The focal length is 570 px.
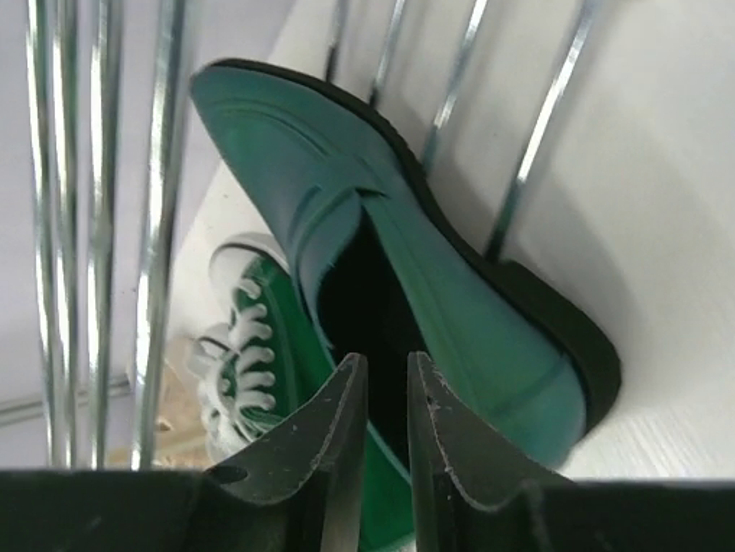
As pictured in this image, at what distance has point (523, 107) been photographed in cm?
28.4

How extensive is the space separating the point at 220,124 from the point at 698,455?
0.309m

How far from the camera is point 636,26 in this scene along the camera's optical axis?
0.767 ft

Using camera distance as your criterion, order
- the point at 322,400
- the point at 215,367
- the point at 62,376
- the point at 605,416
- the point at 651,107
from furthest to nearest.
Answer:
the point at 62,376 > the point at 215,367 > the point at 605,416 > the point at 651,107 > the point at 322,400

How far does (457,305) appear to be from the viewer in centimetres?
23.4

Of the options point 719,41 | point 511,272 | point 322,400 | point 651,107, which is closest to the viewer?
point 322,400

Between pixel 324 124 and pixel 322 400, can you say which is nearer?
pixel 322 400

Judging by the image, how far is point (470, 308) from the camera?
0.773 ft

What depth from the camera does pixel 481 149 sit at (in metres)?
0.308

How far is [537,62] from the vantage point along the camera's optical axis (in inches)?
10.78

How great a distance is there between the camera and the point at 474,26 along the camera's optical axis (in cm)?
30.2

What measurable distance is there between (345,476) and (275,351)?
0.959 ft

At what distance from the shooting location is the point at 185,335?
0.718 m

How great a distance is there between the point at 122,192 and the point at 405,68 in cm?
32.9

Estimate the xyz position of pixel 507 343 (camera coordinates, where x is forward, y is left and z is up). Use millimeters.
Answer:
(233, -59, -28)

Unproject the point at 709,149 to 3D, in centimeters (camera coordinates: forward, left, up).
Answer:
(21.5, -13.6, 5.0)

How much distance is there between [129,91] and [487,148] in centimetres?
29.2

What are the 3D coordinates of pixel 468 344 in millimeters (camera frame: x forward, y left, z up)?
(228, -41, -28)

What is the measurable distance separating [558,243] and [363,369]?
180 mm

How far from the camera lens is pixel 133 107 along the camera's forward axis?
1.504 ft

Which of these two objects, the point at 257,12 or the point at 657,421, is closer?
the point at 657,421

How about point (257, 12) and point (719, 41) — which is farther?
point (257, 12)

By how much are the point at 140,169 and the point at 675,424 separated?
0.476 meters
